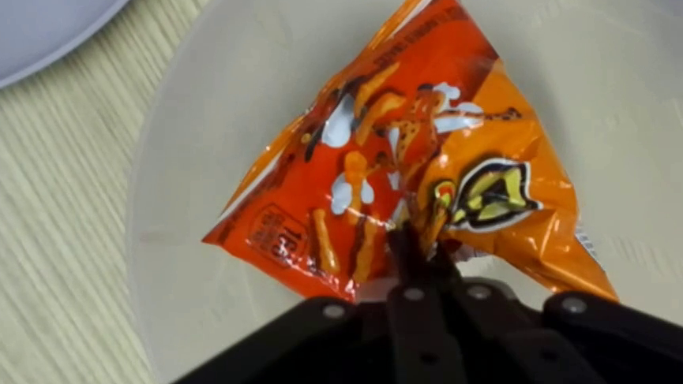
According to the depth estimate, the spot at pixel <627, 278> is 231 millimeters from the camera.
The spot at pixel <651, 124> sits 215 millimeters from the camera.
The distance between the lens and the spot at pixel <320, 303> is 122 millimeters.
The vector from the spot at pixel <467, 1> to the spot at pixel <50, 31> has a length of 152 millimeters.
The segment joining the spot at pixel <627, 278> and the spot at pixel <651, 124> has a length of 60 millimeters.
